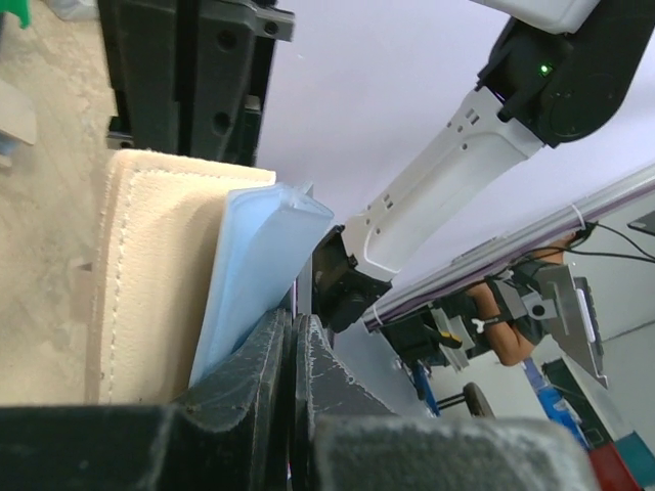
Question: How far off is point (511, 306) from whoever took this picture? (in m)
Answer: 0.895

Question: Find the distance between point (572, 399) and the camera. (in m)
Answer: 2.729

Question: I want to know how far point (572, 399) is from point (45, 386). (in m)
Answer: 3.109

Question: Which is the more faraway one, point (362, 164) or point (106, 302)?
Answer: point (362, 164)

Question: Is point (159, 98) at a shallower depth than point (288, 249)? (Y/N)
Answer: N

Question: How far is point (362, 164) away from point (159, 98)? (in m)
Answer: 0.576

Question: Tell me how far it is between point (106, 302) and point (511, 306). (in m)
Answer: 0.912

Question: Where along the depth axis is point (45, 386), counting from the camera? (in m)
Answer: 0.255

